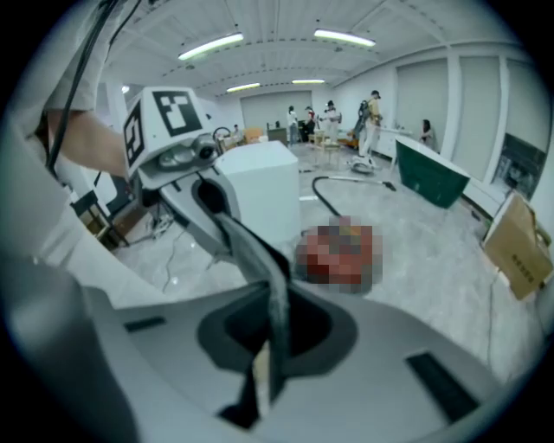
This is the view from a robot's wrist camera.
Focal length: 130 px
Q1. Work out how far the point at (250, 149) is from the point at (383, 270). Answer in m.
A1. 1.546 m

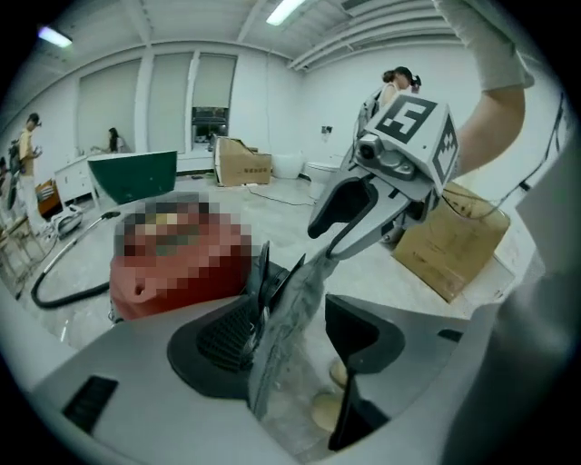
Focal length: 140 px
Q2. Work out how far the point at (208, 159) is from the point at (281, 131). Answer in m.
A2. 1.687 m

